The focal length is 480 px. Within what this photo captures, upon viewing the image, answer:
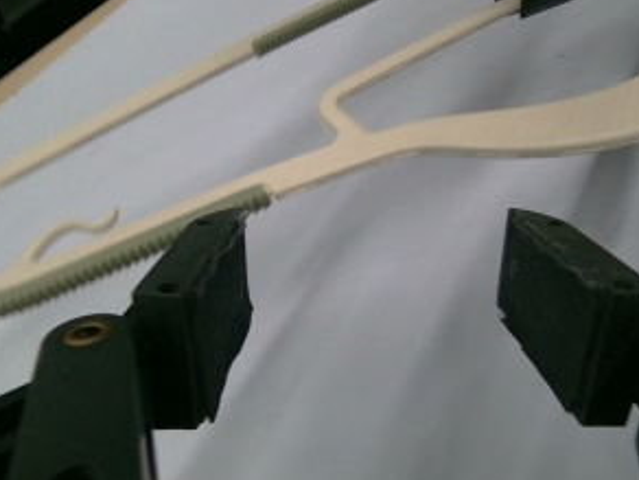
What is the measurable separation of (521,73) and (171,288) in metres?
0.225

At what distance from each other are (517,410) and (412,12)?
0.835 ft

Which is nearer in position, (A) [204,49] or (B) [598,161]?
(B) [598,161]

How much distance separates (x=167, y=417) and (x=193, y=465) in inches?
3.69

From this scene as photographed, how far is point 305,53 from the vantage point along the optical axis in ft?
0.997

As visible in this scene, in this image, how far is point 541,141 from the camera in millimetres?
107

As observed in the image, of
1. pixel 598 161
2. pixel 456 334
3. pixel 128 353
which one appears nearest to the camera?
pixel 128 353

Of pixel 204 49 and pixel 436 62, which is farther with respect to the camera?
pixel 204 49

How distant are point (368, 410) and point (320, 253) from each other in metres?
0.071

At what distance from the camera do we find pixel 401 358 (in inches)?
6.44

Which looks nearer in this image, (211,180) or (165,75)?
(211,180)

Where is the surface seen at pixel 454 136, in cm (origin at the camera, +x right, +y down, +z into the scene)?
(3.3, -2.5, 11.5)

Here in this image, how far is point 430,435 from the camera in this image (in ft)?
0.478

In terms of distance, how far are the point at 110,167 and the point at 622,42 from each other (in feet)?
0.938

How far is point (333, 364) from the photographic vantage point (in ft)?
0.555

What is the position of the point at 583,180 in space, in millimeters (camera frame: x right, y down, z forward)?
(108, -24, 189)

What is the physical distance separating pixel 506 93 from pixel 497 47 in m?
0.042

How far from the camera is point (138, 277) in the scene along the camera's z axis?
8.71 inches

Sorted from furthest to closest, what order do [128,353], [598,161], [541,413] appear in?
[598,161] → [541,413] → [128,353]

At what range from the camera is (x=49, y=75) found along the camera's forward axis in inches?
15.08

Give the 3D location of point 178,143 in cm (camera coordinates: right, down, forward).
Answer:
(-8.1, -5.5, 27.9)

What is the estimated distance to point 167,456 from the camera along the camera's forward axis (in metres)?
0.165

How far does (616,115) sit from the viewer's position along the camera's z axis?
0.347 ft
